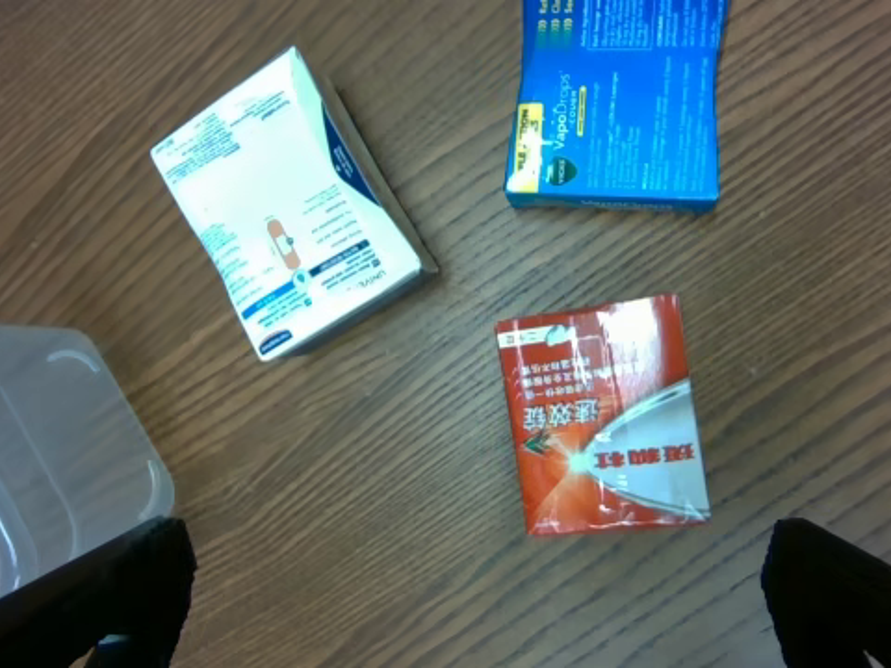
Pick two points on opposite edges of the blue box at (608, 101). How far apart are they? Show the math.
Physical span ~ 7.3 cm
Opposite edges: (519, 99), (714, 105)
Span in pixels = sqrt((714 - 519)**2 + (105 - 99)**2) = 195 px
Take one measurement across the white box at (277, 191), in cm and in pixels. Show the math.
Physical span ~ 11.0 cm
Opposite edges: (223, 98), (350, 316)
Span in pixels = sqrt((350 - 223)**2 + (316 - 98)**2) = 252 px
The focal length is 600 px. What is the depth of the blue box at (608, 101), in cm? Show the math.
Depth = focal length * physical span / span in pixels = 600 * 7.3 / 195 = 22.5 cm
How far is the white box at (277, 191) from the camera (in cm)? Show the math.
Depth = focal length * physical span / span in pixels = 600 * 11.0 / 252 = 26.2 cm
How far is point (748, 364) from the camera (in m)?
0.25
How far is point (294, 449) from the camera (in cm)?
29.0
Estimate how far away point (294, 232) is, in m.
0.25
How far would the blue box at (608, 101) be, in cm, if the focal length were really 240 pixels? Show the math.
Depth = focal length * physical span / span in pixels = 240 * 7.3 / 195 = 9.0 cm
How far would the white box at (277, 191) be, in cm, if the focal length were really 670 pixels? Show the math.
Depth = focal length * physical span / span in pixels = 670 * 11.0 / 252 = 29.2 cm
